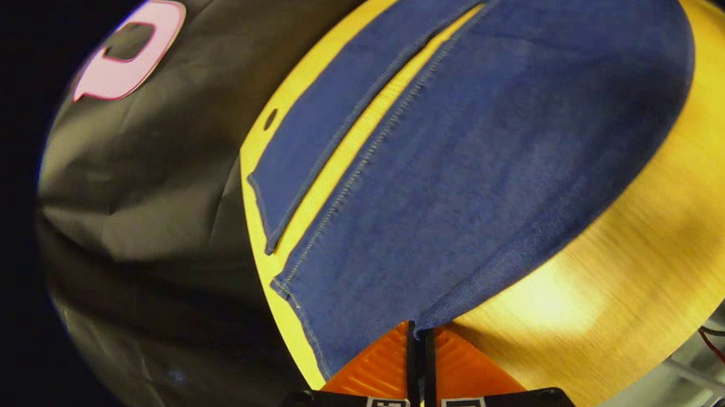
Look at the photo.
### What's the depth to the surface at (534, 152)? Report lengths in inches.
5.0 in

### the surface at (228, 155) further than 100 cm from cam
no

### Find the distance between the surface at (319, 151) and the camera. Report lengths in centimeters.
31.7 cm

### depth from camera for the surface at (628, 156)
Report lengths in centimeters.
8.3 cm

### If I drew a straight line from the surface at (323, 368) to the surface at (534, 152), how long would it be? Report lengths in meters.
0.263 m

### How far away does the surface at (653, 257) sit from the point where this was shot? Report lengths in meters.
0.065 m

